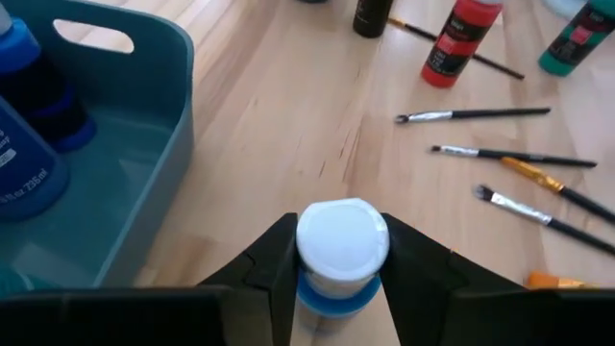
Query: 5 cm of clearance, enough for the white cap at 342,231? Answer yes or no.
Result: Yes.
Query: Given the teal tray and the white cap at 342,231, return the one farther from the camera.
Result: the teal tray
